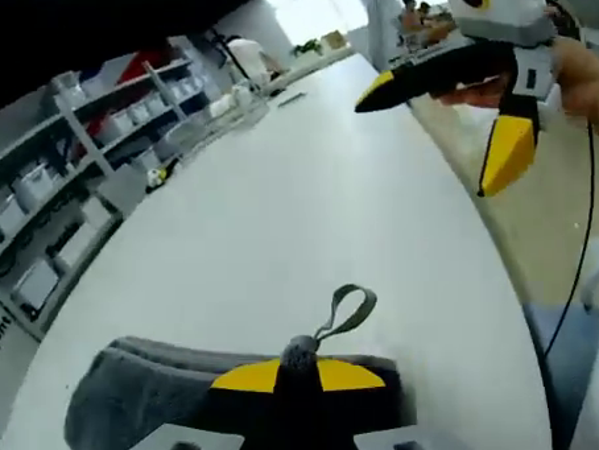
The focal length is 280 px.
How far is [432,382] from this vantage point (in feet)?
0.42

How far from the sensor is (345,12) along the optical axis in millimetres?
4454

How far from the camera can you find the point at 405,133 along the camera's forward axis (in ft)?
1.21

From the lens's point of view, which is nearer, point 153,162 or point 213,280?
point 213,280

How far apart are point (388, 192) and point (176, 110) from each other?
3649 mm

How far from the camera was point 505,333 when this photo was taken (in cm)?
12.2

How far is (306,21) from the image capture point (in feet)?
15.47

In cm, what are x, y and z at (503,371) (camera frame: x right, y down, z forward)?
(11.2, 7.8, 10.7)

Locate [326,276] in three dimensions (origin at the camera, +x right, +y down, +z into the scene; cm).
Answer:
(2.3, 4.4, 24.0)

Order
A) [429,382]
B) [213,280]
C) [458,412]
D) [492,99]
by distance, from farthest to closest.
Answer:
[213,280]
[492,99]
[429,382]
[458,412]

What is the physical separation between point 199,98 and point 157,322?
4.90 meters

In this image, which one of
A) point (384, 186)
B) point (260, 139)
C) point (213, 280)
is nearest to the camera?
point (384, 186)

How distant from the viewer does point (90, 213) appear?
6.699ft

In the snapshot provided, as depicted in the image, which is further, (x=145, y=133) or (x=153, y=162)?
(x=145, y=133)

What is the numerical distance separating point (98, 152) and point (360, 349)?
2.76m

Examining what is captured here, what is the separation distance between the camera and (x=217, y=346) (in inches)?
9.35

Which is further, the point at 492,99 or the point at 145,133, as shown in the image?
the point at 145,133

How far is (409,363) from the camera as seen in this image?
0.475 ft

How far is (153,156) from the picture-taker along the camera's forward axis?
2.81m

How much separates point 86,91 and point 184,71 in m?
2.61

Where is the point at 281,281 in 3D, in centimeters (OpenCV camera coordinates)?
(-1.7, 5.4, 26.4)

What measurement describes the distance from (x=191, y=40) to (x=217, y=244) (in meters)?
6.32

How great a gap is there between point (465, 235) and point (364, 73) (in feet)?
2.90
